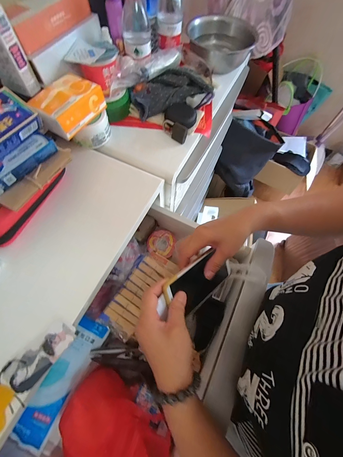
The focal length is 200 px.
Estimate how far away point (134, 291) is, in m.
0.40
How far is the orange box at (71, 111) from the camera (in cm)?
39.8
